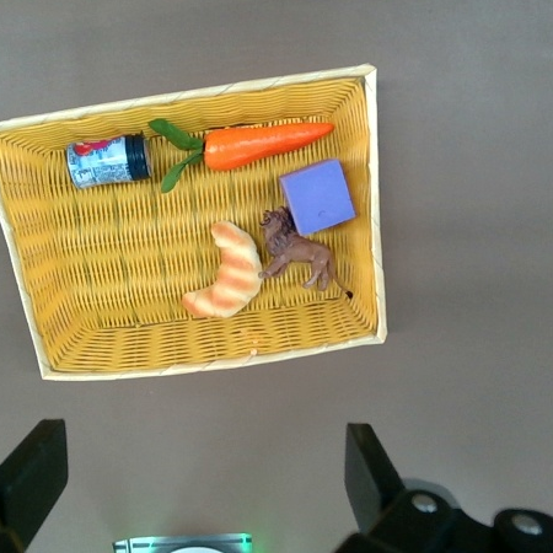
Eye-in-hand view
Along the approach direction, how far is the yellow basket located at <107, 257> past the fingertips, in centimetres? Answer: Looks like 39 cm.
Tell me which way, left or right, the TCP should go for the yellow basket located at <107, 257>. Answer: Looks like left.
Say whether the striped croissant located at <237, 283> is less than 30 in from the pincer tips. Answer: Yep.
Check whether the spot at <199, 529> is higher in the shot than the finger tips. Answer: Nope.
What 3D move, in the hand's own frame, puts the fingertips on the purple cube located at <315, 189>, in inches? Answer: It's 3 in right, 4 in up and 13 in forward.
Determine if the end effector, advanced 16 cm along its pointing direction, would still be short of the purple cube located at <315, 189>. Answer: Yep.
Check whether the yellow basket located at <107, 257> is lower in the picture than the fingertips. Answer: Nope.
